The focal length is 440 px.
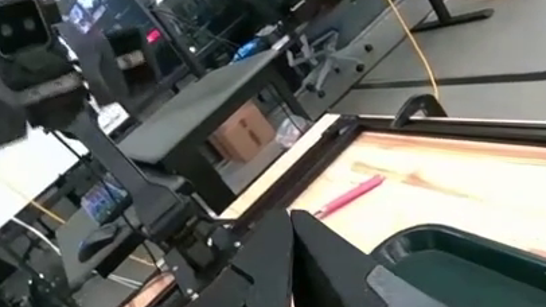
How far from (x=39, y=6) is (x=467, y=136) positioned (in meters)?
0.54

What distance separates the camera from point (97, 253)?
98.9 cm

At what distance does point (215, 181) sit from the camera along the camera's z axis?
1.14 metres

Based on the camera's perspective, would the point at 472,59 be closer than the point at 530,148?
No

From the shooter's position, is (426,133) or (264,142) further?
(264,142)

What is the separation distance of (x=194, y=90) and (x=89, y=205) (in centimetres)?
51.4

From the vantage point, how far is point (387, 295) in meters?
0.06

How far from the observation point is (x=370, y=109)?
119.69 inches

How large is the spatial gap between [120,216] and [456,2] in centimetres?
345.4

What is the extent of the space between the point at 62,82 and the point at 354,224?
421 millimetres

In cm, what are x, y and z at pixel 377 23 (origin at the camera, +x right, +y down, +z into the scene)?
(96.3, -120.6, 409.8)

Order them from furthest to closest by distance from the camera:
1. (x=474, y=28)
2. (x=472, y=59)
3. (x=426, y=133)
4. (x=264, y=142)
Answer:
(x=264, y=142)
(x=474, y=28)
(x=472, y=59)
(x=426, y=133)

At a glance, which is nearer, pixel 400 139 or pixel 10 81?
pixel 10 81

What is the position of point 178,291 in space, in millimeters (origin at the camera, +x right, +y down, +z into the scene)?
(-162, 234, 734)

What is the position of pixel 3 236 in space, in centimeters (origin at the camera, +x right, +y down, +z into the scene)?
(-195.1, 59.8, 304.2)

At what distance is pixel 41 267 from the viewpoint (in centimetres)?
320.6

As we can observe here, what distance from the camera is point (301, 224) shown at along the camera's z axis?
0.10m

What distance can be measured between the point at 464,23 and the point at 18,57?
338.4 centimetres

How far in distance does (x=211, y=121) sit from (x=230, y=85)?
0.508 ft

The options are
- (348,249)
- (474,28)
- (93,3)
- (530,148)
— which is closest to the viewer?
(348,249)

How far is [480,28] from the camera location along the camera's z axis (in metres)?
2.98

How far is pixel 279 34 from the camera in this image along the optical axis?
2.67m

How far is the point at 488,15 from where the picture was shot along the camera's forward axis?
3.05 m
